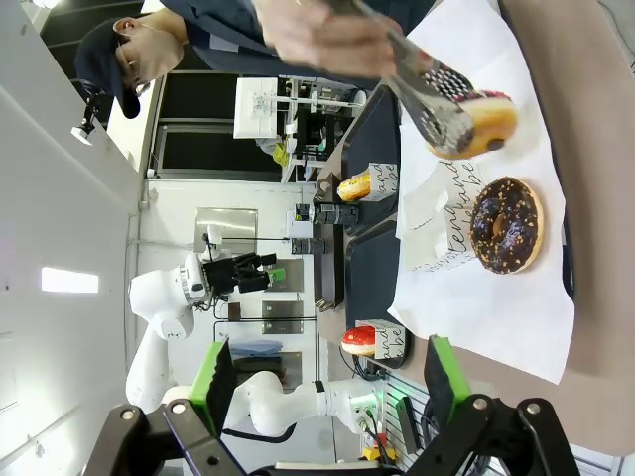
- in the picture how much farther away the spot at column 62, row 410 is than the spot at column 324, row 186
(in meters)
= 1.01
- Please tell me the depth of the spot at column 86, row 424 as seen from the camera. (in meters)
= 2.44
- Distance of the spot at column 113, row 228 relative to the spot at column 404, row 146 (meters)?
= 3.85
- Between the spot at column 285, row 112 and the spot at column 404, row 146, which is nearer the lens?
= spot at column 404, row 146
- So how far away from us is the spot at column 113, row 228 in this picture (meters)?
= 3.54
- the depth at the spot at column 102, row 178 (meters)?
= 3.23
